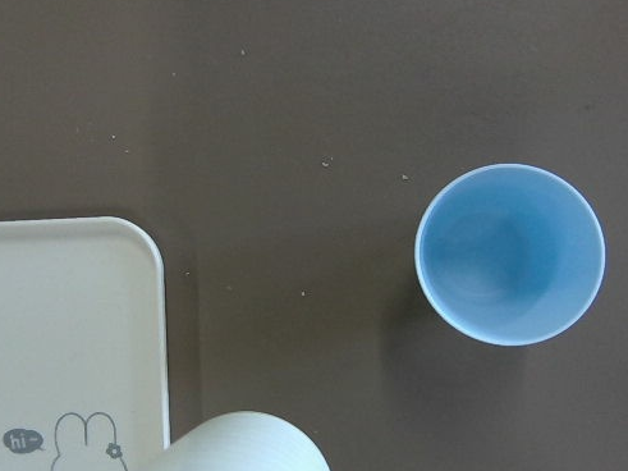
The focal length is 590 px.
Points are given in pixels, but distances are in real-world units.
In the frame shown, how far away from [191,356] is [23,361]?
4.45 inches

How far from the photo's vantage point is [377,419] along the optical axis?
33.9 centimetres

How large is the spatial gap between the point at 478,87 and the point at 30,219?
286mm

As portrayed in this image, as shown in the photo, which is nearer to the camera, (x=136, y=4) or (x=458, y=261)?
(x=458, y=261)

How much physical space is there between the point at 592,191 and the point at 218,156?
0.697ft

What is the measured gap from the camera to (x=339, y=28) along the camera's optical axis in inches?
13.72

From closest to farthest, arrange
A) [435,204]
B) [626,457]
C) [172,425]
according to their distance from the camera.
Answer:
1. [435,204]
2. [626,457]
3. [172,425]

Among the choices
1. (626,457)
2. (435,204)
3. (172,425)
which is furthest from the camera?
(172,425)

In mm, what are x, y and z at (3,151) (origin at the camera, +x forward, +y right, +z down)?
(379, -202, -54)

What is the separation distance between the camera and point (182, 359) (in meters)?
0.358

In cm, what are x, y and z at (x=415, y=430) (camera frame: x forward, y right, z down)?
(33.6, 5.8, 11.1)

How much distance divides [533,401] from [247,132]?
224 mm

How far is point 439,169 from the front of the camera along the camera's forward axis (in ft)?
1.110

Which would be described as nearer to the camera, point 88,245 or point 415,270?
point 415,270

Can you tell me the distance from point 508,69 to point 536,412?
0.190 metres

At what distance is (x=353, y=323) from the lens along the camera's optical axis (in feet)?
1.125

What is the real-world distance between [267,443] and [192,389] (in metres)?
0.191

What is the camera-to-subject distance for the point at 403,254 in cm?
34.0

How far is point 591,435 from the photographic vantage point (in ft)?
1.057

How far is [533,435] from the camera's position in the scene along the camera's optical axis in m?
0.327

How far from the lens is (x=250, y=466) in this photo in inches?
6.29

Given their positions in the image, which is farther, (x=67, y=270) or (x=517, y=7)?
(x=67, y=270)

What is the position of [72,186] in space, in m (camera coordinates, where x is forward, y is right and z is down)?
(0.371, -0.153, -0.031)
